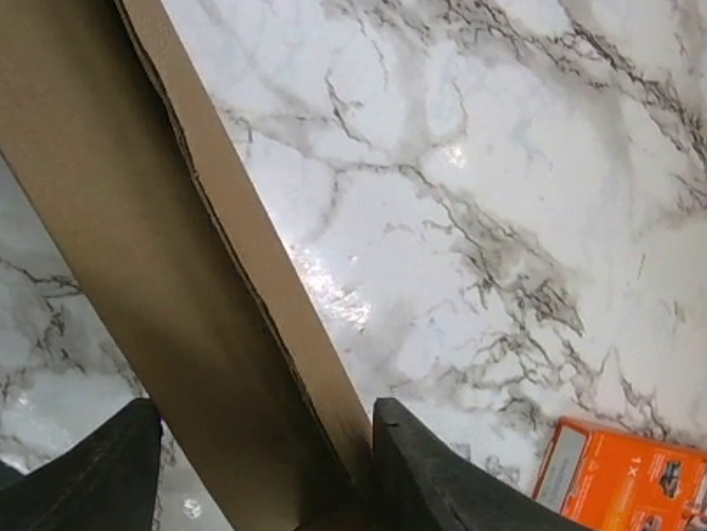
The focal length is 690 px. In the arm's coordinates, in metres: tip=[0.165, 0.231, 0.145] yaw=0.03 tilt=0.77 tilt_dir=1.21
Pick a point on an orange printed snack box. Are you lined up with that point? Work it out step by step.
Orange printed snack box: pixel (641, 489)
Where the gripper would land if it went straight down: (265, 417)
Error right in the image ≈ 0.238 m
Error up in the image ≈ -0.100 m
Image right, in the arm's axes = (cos(yaw), sin(yaw)) = (cos(0.03), sin(0.03)) = (1.000, 0.030)
Image up, in the arm's axes = (-sin(yaw), cos(yaw)) = (-0.030, 1.000)
Move = error right × image right + error up × image up = 0.238 × (1.000, 0.030) + (-0.100) × (-0.030, 1.000) = (0.241, -0.093) m
New position = tip + move = (0.165, 0.231) + (0.241, -0.093) = (0.406, 0.138) m
Length of the move = √(0.241² + (-0.093)²) = 0.258 m
Lined up (within 0.02 m)? 0.258 ≥ 0.02, so no
